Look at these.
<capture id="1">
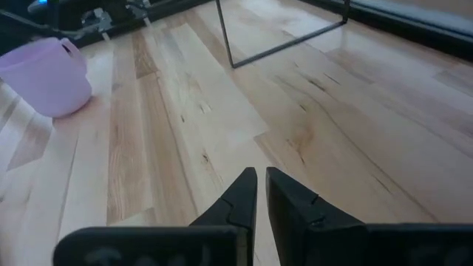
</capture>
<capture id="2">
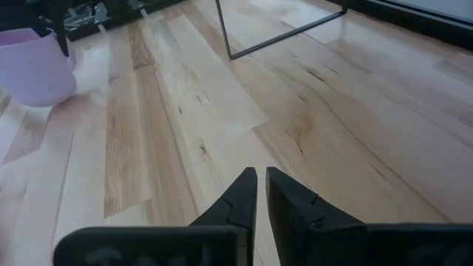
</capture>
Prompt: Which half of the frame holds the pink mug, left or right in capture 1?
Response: Left

